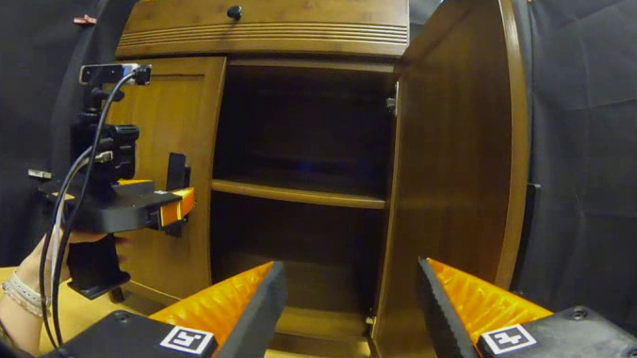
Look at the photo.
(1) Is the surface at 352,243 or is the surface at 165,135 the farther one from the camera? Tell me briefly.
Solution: The surface at 352,243 is deeper.
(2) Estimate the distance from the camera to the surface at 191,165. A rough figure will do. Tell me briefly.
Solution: About 46 centimetres.
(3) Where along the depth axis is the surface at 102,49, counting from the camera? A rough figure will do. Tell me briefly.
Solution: About 86 centimetres.
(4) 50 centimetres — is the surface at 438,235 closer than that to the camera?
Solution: yes
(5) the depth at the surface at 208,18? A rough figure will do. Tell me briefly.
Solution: 44 centimetres.
